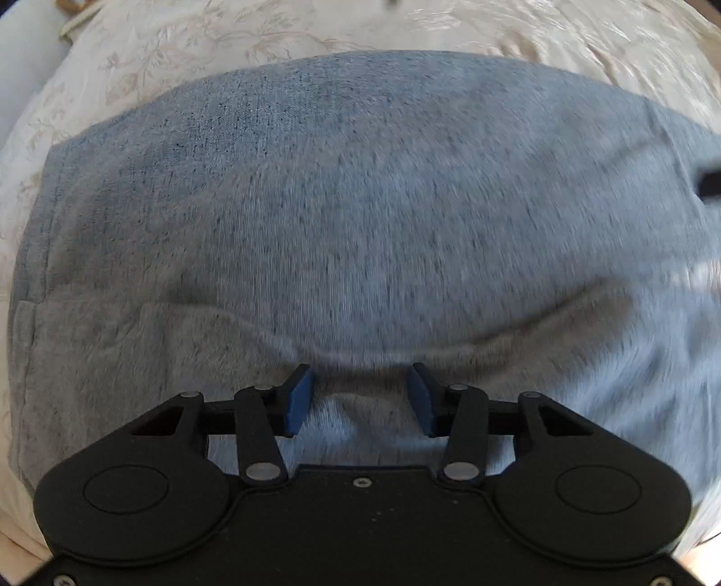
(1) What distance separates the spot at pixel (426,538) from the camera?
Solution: 4.5 cm
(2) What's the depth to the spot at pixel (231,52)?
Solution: 24.0 cm
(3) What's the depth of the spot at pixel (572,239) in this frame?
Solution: 17.4 cm
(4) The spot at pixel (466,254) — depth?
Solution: 17.2 cm
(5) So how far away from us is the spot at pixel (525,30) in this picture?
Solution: 23.0 cm
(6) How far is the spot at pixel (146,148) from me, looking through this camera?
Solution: 20.1 cm
